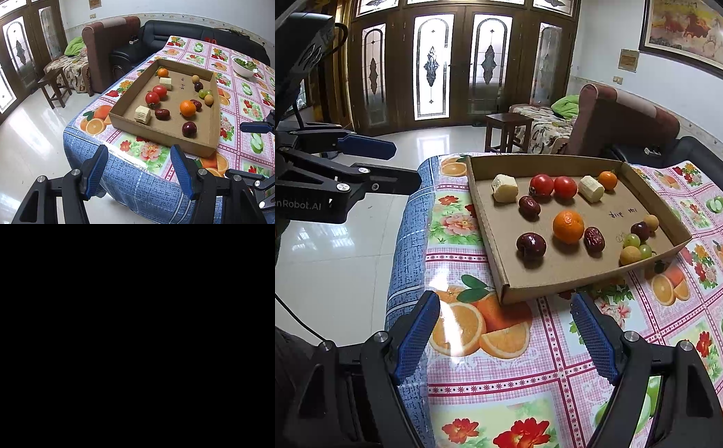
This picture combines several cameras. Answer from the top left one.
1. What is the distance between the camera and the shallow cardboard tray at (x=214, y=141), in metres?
0.190 metres from the camera.
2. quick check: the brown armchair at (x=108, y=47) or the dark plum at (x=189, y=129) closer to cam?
The dark plum is closer.
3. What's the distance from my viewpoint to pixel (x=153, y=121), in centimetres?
That's 25.8 centimetres.
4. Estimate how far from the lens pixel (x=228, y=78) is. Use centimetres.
That's 38.7 centimetres.
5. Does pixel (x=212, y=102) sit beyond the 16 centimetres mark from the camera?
Yes
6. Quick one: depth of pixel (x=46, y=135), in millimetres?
That's 1241 millimetres.
